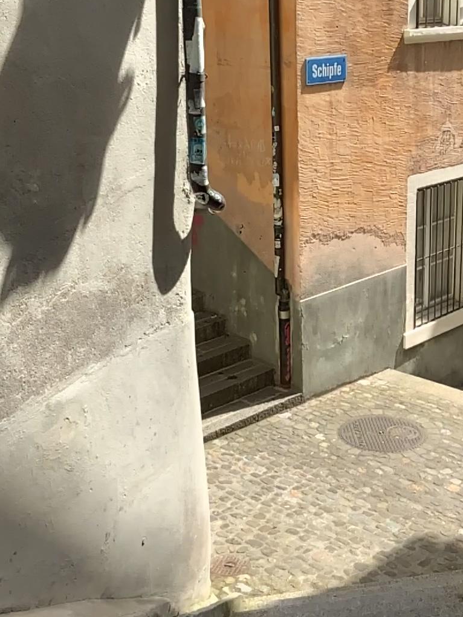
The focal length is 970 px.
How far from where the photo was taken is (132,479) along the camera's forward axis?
4.04 m

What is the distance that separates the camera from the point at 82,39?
335 centimetres

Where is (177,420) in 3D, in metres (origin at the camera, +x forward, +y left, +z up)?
(4.34, 0.24, -0.50)

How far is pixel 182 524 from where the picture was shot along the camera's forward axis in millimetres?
4407

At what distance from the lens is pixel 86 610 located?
3.63 meters

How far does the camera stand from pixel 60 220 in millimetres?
3385

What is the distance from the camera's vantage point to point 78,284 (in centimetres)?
356

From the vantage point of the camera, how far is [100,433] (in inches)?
150

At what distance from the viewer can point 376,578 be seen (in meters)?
4.48

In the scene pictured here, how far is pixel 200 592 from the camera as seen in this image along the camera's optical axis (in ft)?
14.8
